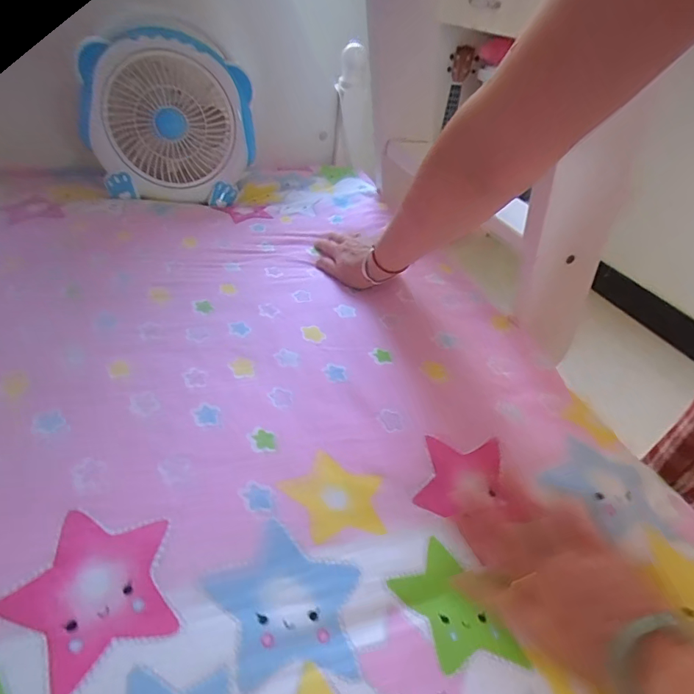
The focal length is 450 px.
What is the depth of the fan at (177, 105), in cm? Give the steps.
Edges: (169, 26), (169, 201)
Physical span ≈ 26.8 cm
Apparent span = 201 - 26 = 175 px
Depth = focal length × physical span / apparent span = 450 × 26.8 / 175 = 68.9 cm
